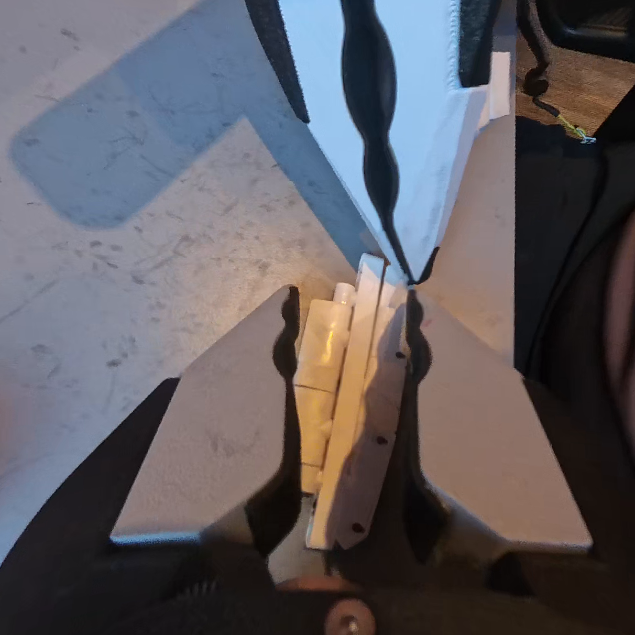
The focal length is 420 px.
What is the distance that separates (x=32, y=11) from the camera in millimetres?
169

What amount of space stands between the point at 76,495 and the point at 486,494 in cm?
6.7

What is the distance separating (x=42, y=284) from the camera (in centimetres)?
14.2

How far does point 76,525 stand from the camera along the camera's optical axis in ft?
0.220

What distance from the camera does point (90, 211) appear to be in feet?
0.497

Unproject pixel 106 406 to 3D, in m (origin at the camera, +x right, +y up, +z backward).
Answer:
(-0.063, -0.028, -0.135)

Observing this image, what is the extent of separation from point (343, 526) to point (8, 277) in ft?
0.429

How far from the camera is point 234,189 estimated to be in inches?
6.49

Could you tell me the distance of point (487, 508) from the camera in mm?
64

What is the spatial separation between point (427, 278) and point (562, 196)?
21.8 centimetres

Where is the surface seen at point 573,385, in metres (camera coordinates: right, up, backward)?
(0.166, -0.044, -0.255)

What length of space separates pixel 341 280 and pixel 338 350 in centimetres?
2.9

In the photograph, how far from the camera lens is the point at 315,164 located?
17.5cm

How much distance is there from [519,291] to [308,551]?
239mm

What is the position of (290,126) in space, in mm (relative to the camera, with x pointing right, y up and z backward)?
(-10, 78, -178)

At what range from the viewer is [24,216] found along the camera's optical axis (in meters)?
0.147

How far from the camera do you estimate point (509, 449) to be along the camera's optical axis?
0.240 feet

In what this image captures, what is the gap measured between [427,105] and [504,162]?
0.101 m
